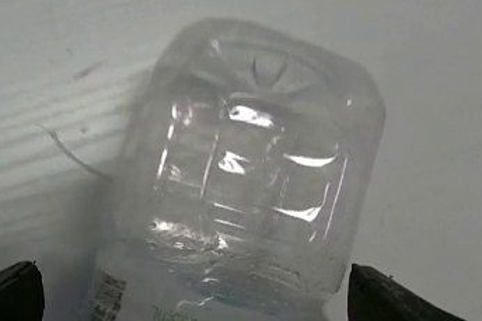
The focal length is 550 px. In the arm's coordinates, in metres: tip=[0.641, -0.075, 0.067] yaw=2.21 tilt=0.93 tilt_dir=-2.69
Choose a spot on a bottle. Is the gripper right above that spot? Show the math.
Bottle: at (245, 164)
Going straight down, the gripper lands at: (192, 277)
Offset right in the image ≈ 0.028 m
Offset up in the image ≈ 0.036 m
Image right, in the arm's axes = (cos(yaw), sin(yaw)) = (cos(2.21), sin(2.21)) = (-0.597, 0.803)
Image up, in the arm's axes = (-sin(yaw), cos(yaw)) = (-0.803, -0.597)
Move = offset right × image right + offset up × image up = 0.028 × (-0.597, 0.803) + 0.036 × (-0.803, -0.597) = (-0.046, 0.001) m
Target = tip + move = (0.641, -0.075) + (-0.046, 0.001) = (0.595, -0.074) m
Length of the move = √((-0.046)² + 0.001²) = 0.046 m
Lined up (within 0.02 m)? 0.046 ≥ 0.02, so no
